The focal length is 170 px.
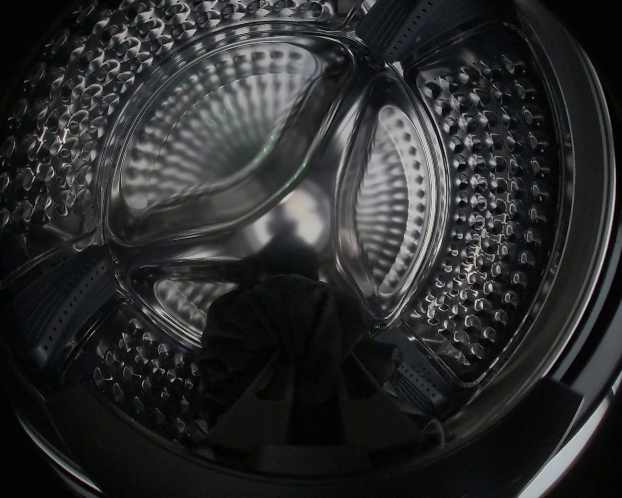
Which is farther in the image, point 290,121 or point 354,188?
point 354,188

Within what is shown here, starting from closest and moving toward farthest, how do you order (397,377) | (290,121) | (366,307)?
(290,121)
(397,377)
(366,307)

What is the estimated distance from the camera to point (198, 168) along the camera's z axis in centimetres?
13.4

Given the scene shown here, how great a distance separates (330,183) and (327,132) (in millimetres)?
53

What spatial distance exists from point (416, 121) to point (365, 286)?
24.8cm

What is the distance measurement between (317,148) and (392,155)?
116 mm

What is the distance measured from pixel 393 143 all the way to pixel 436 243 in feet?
0.56

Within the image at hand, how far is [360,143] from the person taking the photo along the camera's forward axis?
16.5cm

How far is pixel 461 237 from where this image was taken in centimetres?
20.0

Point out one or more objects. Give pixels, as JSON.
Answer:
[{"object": "drum", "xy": [213, 149]}, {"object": "dark garment", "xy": [285, 317]}]

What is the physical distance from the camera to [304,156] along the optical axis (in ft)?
0.49

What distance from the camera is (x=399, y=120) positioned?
0.580 ft

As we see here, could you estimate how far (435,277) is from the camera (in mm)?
238

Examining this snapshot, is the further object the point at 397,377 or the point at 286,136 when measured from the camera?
the point at 397,377

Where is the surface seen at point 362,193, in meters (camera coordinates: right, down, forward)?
(0.061, -0.065, 0.188)

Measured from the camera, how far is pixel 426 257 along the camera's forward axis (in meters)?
0.25

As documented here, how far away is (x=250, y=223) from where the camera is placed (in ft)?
0.53

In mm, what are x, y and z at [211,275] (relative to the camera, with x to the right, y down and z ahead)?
(-116, 31, 177)
